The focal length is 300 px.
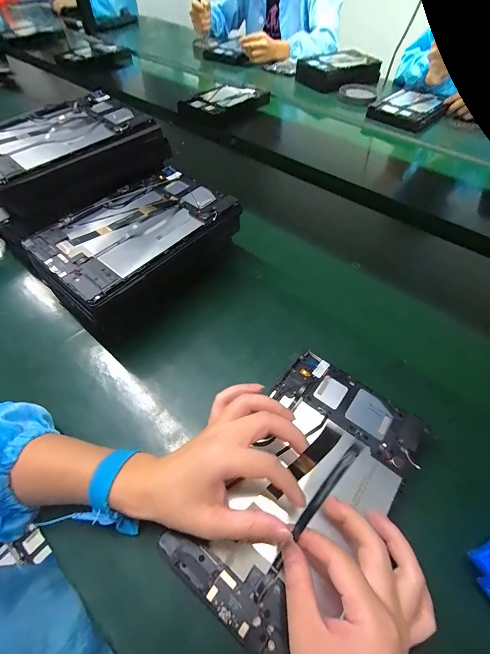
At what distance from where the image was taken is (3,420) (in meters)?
0.265

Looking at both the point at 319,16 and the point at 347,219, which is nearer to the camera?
the point at 347,219

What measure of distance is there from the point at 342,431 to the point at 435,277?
62.9 centimetres

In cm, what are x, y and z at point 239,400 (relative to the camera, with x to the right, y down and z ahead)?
(-0.5, 6.3, 25.3)

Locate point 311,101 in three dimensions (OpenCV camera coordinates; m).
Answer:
(0.231, -0.782, 1.033)

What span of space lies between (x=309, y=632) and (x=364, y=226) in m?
0.792

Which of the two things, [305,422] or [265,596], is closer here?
[265,596]

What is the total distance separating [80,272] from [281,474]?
292mm

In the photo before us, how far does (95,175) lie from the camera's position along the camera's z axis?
409 millimetres

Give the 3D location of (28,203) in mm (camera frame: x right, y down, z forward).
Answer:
(-278, -158, 381)

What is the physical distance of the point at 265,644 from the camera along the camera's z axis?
0.684 ft

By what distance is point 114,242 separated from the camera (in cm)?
36.7

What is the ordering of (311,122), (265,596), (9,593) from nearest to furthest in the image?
1. (265,596)
2. (9,593)
3. (311,122)

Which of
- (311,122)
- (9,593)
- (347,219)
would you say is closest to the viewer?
(9,593)

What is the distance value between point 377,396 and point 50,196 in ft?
1.551

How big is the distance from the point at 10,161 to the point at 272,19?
1667 millimetres

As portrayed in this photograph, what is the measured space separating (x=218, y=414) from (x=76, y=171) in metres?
0.379

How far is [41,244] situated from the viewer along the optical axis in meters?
0.360

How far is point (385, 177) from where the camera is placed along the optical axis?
1123 millimetres

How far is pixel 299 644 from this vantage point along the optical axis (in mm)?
180

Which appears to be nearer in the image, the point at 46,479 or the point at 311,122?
the point at 46,479

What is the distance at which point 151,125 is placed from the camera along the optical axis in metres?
0.450

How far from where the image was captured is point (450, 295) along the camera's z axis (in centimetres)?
73.5
